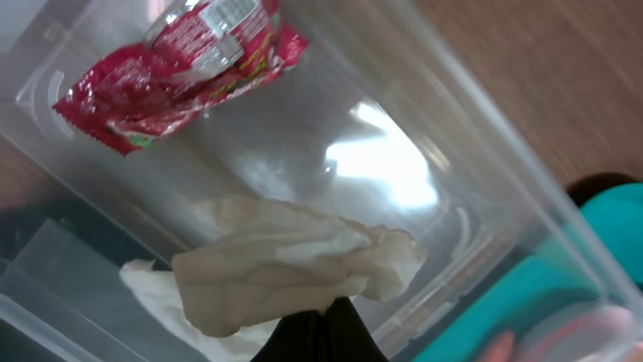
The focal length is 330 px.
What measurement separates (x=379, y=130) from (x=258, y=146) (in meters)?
0.081

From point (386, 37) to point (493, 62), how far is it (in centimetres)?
7.6

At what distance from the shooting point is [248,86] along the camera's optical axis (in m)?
0.176

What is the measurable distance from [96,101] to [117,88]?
0.013 metres

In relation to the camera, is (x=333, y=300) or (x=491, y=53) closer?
(x=333, y=300)

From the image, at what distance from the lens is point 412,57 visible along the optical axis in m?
0.208

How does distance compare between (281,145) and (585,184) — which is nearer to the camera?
(281,145)

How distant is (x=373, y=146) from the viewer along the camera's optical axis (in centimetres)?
22.1

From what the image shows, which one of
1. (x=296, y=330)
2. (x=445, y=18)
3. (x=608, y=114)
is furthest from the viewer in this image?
(x=608, y=114)

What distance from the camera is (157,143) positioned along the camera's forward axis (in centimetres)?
21.2

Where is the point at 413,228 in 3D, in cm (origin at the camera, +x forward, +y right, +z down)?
(23.7, 6.6, 3.4)

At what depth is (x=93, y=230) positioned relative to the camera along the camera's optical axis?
0.225 metres

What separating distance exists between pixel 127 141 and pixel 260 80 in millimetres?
87

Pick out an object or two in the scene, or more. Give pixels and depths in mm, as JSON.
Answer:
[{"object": "crumpled napkin", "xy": [292, 265], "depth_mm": 97}, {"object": "red wrapper", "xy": [182, 54], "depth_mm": 178}]

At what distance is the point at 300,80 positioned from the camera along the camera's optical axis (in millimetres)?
208

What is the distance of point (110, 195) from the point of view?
0.219 m

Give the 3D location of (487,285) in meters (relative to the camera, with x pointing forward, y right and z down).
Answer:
(0.250, 0.127, 0.079)

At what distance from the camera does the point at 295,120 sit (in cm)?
21.4
